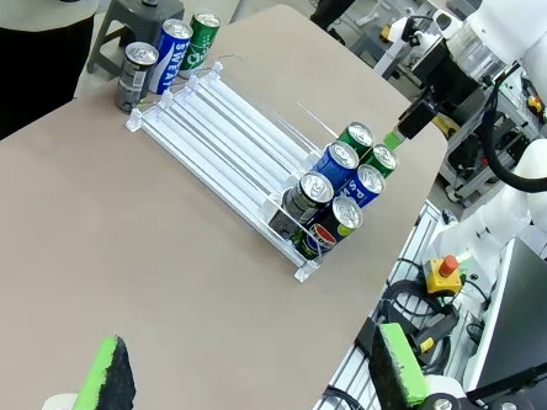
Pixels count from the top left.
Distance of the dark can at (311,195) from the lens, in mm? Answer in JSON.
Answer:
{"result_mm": 602}
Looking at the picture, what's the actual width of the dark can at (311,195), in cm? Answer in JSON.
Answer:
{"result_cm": 5.3}
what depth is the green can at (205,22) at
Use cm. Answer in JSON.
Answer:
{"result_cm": 72.6}
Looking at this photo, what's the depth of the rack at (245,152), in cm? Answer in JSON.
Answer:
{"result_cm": 76.7}
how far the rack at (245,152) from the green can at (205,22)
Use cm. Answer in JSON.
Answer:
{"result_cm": 23.9}
